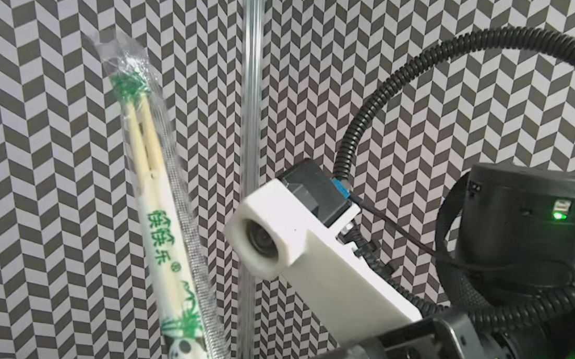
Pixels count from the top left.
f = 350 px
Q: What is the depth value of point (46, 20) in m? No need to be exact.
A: Around 0.47 m
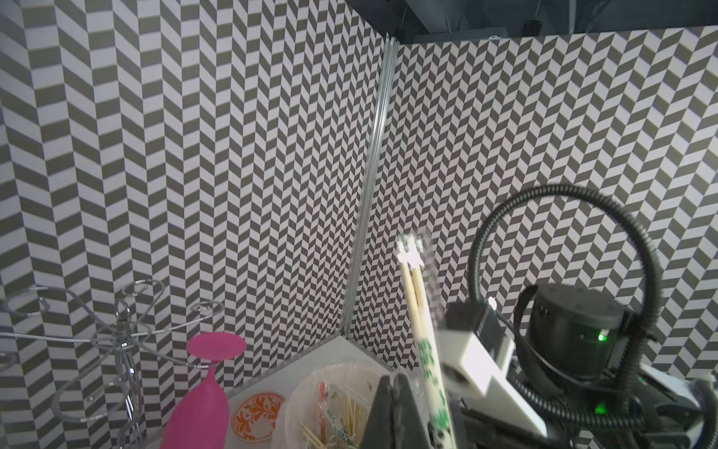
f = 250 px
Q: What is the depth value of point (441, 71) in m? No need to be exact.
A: Around 0.64 m
